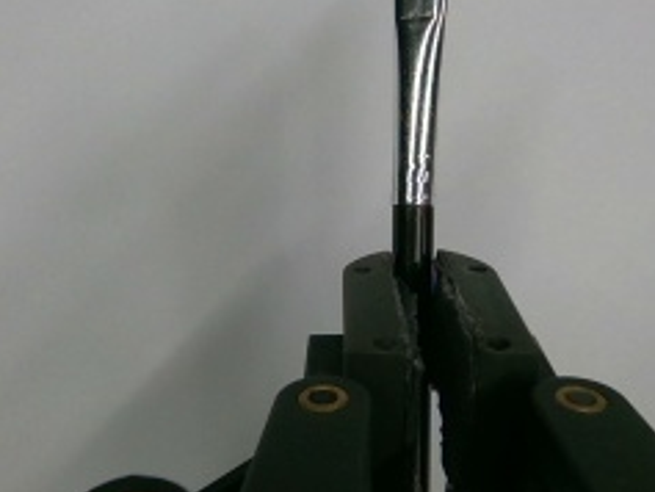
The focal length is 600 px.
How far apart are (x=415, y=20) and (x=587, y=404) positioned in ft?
0.201

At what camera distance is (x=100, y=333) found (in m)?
0.158

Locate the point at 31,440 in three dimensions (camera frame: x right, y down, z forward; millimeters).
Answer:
(-73, 49, 151)

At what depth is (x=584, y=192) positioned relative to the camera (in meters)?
0.169

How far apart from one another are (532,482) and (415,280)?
0.117 ft

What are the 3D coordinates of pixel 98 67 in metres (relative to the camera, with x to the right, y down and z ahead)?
(-0.066, -0.051, 0.178)

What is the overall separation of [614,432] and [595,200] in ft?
0.393

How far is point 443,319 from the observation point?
90 millimetres

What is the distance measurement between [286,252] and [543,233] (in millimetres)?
72

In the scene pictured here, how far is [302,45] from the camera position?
7.09 inches

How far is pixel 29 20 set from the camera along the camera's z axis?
18.2cm

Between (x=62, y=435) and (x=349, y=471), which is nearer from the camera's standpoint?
(x=349, y=471)

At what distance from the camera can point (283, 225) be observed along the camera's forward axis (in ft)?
0.545

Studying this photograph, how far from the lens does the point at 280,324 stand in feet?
0.521

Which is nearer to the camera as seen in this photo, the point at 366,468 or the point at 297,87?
the point at 366,468

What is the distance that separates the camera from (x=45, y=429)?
15.2 cm

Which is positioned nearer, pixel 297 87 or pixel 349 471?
pixel 349 471

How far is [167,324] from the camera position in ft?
0.521

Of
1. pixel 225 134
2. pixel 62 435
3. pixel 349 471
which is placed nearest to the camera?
pixel 349 471

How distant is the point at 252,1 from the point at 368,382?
144mm

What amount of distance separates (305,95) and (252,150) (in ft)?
0.075

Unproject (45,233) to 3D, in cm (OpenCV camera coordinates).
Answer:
(-7.5, -0.3, 16.5)

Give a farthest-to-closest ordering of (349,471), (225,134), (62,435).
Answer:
(225,134) → (62,435) → (349,471)
